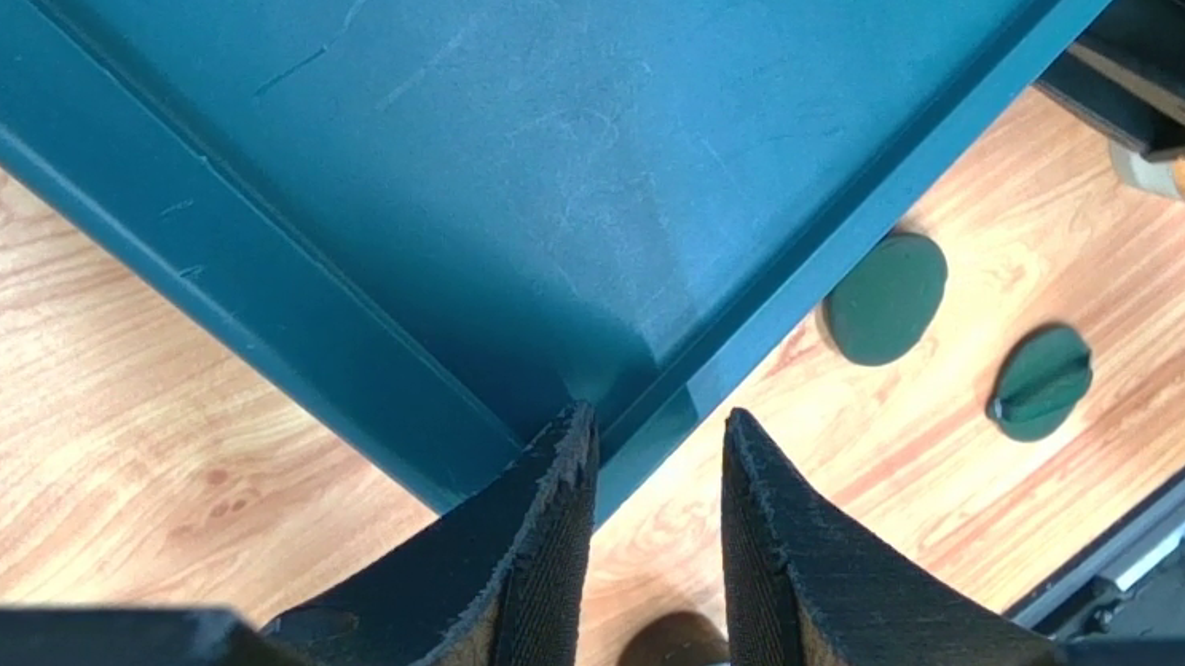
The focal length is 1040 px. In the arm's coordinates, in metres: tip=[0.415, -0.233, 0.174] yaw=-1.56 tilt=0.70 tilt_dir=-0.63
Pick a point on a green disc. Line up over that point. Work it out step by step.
Green disc: pixel (884, 300)
Spot straight below the gripper: (648, 430)
Gap right in the picture ≈ 0.174 m
Gap up in the picture ≈ -0.056 m, after correcting for the viewing angle (in raw pixels, the point is above the landing spot)
Picture right, in the arm's axes = (cos(yaw), sin(yaw)) = (cos(-1.56), sin(-1.56)) = (0.011, -1.000)
Picture up, in the arm's axes = (-sin(yaw), cos(yaw)) = (1.000, 0.011)
Move = gap right × picture right + gap up × picture up = 0.174 × (0.011, -1.000) + (-0.056) × (1.000, 0.011) = (-0.054, -0.175) m
Target = tip + move = (0.415, -0.233) + (-0.054, -0.175) = (0.361, -0.408) m
Length of the move = √((-0.054)² + (-0.175)²) = 0.183 m
Lined up to begin with (within 0.02 m)? 0.183 ≥ 0.02, so no
